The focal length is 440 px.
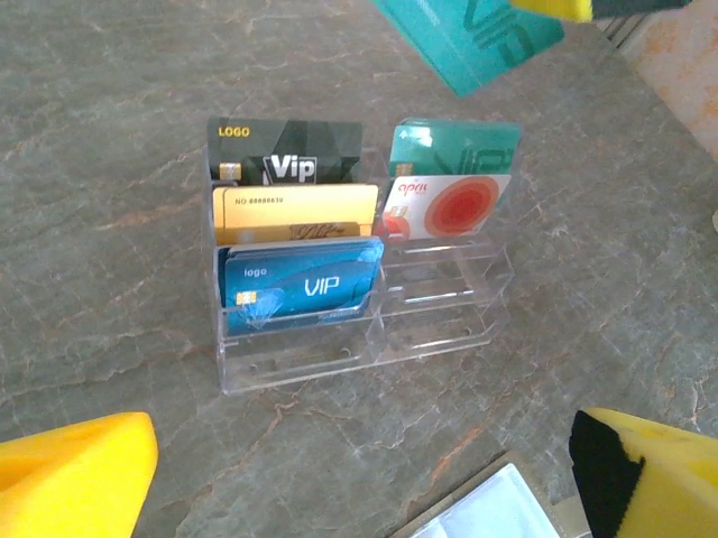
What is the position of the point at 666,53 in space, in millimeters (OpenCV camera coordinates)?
(491, -340, 685)

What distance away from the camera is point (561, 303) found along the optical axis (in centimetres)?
37.7

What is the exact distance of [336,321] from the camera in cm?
27.8

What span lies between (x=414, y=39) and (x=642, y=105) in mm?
583

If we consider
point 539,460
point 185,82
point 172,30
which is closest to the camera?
point 539,460

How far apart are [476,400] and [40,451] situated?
0.909ft

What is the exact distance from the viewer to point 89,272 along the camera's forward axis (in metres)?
0.272

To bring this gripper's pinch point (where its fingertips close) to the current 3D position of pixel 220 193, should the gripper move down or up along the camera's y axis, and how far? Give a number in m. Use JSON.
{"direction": "up", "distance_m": 0.073}

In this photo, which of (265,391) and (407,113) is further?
(407,113)

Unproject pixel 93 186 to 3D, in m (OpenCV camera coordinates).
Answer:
(-0.180, -0.058, 0.303)

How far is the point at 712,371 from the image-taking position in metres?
0.389

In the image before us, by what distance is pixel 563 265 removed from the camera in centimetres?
40.2

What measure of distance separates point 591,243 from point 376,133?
23.6cm

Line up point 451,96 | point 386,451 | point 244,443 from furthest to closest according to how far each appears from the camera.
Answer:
point 451,96, point 386,451, point 244,443

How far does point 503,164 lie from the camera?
0.952 ft

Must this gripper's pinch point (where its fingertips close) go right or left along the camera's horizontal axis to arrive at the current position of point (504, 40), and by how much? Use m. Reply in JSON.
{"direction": "right", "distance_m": 0.066}

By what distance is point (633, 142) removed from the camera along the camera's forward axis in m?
0.555

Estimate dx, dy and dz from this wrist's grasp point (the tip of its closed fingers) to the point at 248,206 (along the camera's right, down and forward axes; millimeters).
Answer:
(-55, -67, 134)

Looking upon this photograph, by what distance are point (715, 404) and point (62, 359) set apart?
0.489 m

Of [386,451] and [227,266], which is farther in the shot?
[386,451]

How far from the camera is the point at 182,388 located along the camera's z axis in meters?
0.255

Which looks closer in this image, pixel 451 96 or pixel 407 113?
pixel 407 113

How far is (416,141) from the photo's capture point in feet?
0.853

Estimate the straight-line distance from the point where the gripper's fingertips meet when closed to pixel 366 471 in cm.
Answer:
18.8

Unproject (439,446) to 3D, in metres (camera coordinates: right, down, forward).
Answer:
(0.055, 0.113, 0.282)

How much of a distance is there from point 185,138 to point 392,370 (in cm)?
24.0

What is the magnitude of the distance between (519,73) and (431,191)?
390mm
